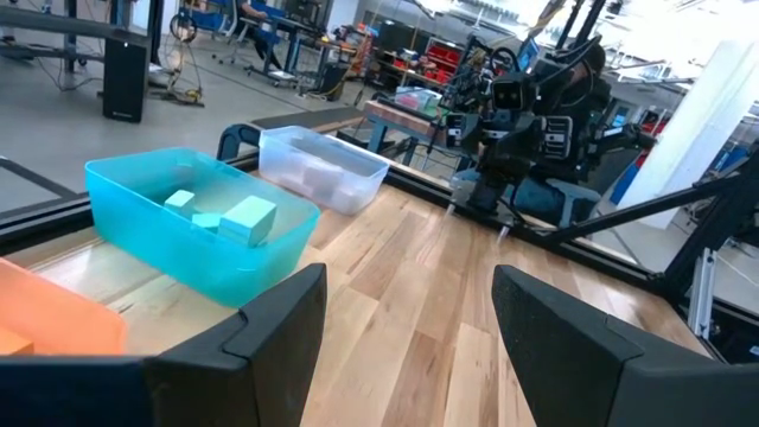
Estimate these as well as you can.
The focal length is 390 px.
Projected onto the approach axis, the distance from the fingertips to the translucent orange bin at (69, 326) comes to three inches.
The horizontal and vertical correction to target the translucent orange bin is seven inches left and three inches down.
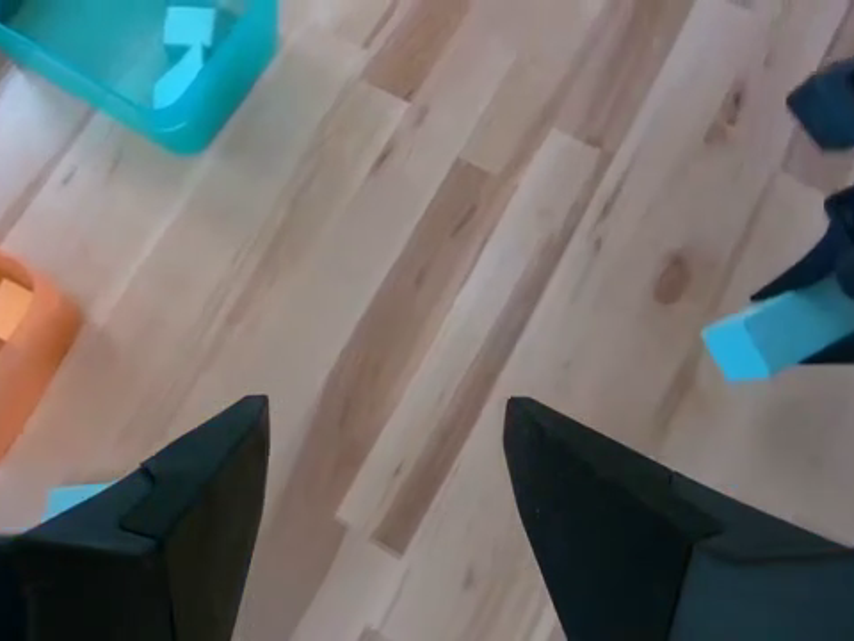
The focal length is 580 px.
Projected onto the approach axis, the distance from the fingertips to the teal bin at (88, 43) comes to thirteen inches.
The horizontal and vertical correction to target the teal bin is seven inches left and four inches up.
